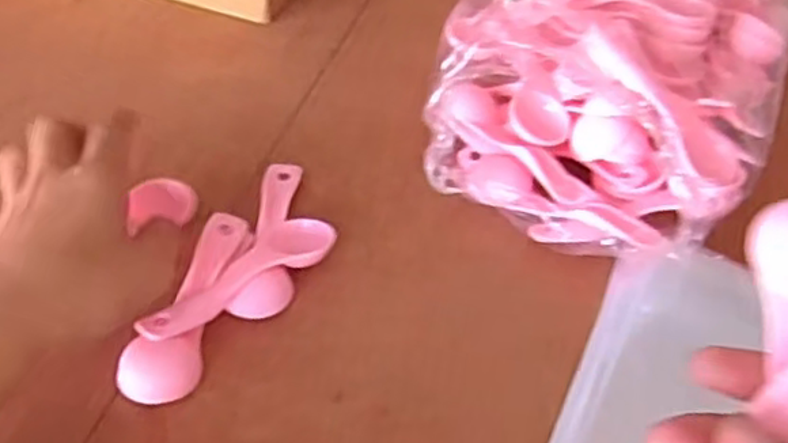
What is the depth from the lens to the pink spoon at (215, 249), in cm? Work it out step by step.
Edges: (247, 223), (131, 402)
Real span parallel to the image plane ≈ 10.8 cm
Apparent span = √((247 - 131)² + (402 - 223)²) = 213 px
Focal length ≈ 850 px
Distance = focal length × real span / apparent span = 850 × 10.8 / 213 = 43.1 cm
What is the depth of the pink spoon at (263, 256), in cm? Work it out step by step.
Edges: (137, 332), (329, 225)
Real span parallel to the image plane ≈ 11.3 cm
Apparent span = √((329 - 137)² + (332 - 225)²) = 220 px
Distance = focal length × real span / apparent span = 850 × 11.3 / 220 = 43.7 cm
